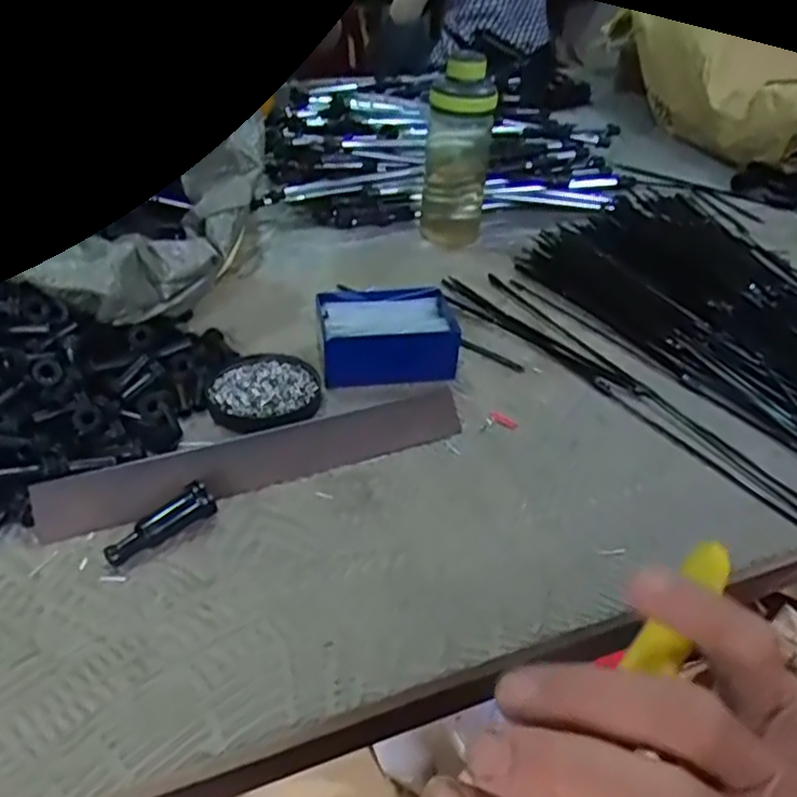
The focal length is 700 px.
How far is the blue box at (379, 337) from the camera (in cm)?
59.3
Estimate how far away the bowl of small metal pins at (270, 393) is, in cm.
53.3
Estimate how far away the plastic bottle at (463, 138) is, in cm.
77.5
